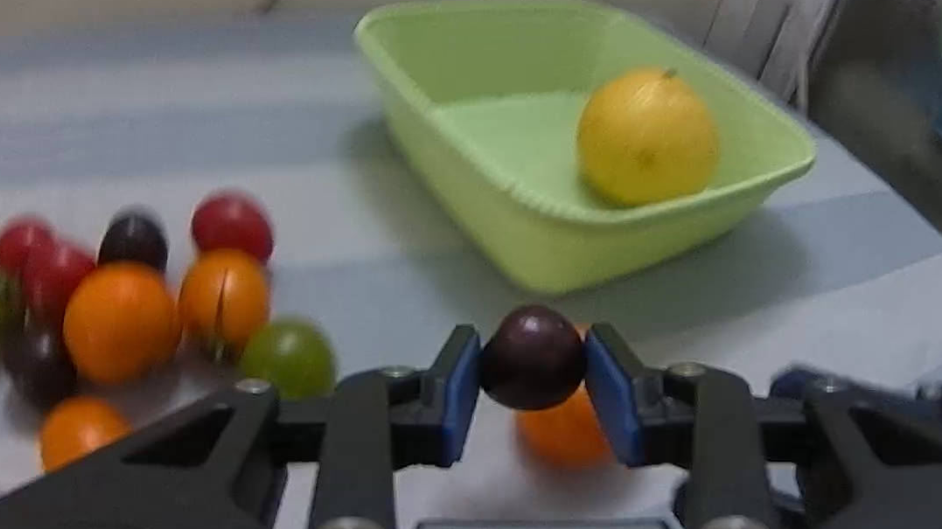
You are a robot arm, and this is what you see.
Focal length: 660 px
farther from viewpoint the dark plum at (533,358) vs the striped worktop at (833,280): striped worktop
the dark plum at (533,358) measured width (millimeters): 22
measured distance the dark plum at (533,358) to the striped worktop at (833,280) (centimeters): 20.9
